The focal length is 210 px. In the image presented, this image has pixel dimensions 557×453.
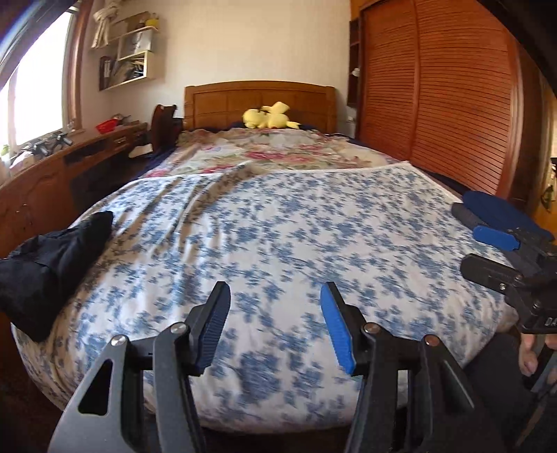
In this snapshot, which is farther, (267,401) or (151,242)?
(151,242)

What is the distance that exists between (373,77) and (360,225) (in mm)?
1577

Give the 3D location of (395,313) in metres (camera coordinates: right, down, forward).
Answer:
(0.171, 0.117, 0.258)

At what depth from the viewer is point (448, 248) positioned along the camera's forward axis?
1.301 feet

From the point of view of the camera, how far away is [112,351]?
0.055 meters

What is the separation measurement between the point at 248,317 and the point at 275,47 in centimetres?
224.1

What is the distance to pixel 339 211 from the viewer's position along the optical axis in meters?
0.561

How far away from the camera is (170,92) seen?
156.1cm

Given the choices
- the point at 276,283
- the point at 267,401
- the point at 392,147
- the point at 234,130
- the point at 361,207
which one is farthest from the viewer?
the point at 234,130

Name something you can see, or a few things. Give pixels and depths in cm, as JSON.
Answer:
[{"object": "headboard", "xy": [261, 101], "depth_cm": 170.6}, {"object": "blue-flowered sheet", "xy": [279, 223], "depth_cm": 49.8}, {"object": "bed", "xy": [296, 244], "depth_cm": 42.7}]

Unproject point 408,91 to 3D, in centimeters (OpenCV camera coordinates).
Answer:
(84.0, -90.4, 95.9)

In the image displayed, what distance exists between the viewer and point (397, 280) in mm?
320

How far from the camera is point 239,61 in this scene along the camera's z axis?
60.08 inches

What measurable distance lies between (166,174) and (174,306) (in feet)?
2.514

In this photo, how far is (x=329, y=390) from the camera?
0.590ft

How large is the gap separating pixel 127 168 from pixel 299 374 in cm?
159.1

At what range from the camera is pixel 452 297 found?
261 mm

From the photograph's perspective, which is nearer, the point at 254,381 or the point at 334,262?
the point at 254,381
